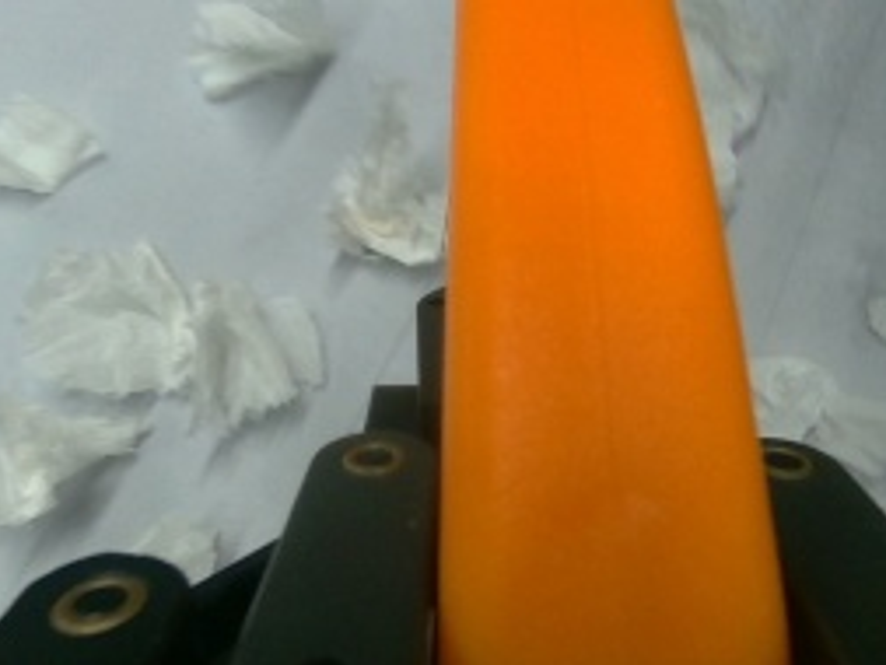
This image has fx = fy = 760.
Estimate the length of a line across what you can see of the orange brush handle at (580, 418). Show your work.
Real size ~ 2.9 cm
Edges: (446, 418), (751, 418)
Size in the image = 751 - 446 = 305 px
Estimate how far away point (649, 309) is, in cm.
7.5
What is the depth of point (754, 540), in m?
0.07
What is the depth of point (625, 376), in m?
0.07
